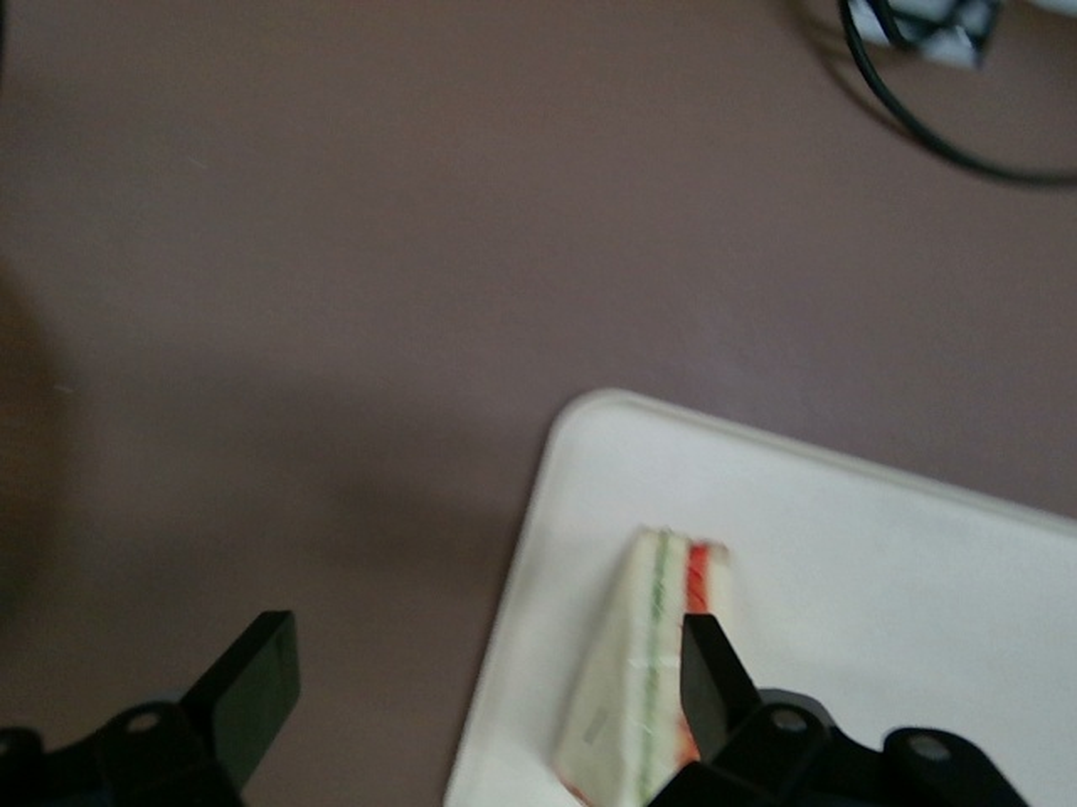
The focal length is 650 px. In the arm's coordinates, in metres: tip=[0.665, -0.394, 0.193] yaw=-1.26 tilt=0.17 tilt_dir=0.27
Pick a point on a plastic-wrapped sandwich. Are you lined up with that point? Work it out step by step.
Plastic-wrapped sandwich: pixel (626, 740)
Spot straight below the gripper: (516, 510)
Error right in the picture ≈ 0.054 m
Error up in the picture ≈ -0.108 m
Picture right, in the arm's axes = (cos(yaw), sin(yaw)) = (cos(-1.26), sin(-1.26)) = (0.306, -0.952)
Picture up, in the arm's axes = (-sin(yaw), cos(yaw)) = (0.952, 0.306)
Move = error right × picture right + error up × picture up = 0.054 × (0.306, -0.952) + (-0.108) × (0.952, 0.306) = (-0.086, -0.084) m
Target = tip + move = (0.665, -0.394) + (-0.086, -0.084) = (0.579, -0.478) m
Distance to move = √((-0.086)² + (-0.084)²) = 0.120 m
Lined up (within 0.02 m)? 0.120 ≥ 0.02, so no
